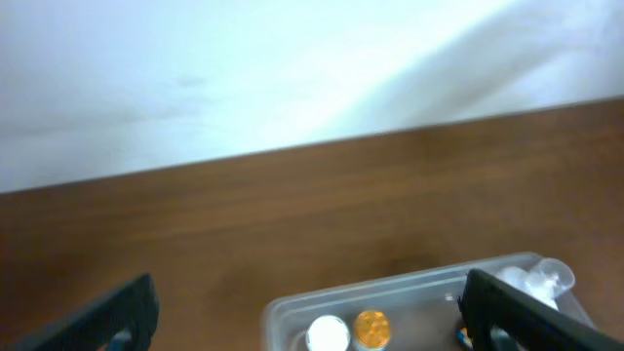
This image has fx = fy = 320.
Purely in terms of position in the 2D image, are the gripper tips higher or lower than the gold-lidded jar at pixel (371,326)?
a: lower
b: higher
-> b
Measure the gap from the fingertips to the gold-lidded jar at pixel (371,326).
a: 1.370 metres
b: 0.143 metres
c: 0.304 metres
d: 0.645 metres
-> c
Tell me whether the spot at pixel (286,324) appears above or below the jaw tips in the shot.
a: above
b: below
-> b
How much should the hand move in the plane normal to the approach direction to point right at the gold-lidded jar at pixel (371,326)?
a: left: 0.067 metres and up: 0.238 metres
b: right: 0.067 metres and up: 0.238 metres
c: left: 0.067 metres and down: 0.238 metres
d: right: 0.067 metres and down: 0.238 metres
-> d
